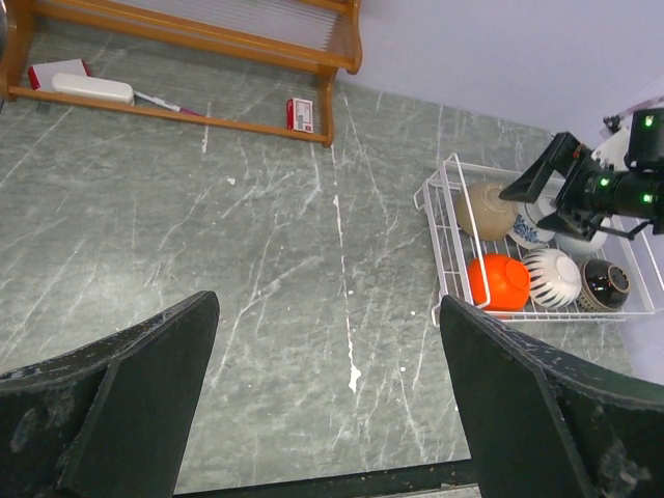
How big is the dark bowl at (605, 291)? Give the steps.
Actual span ≈ 9.0 cm
Edge pixels: (604, 260), (604, 310)
Span in pixels = 310 − 260 = 50 px
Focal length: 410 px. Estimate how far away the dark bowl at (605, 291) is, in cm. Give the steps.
Depth = focal length × actual span ÷ span in pixels = 410 × 9.0 ÷ 50 = 73.8 cm
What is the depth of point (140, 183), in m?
0.597
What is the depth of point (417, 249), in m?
0.724
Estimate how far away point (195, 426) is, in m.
0.499
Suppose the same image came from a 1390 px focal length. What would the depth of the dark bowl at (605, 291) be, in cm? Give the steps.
Depth = focal length × actual span ÷ span in pixels = 1390 × 9.0 ÷ 50 = 250.2 cm
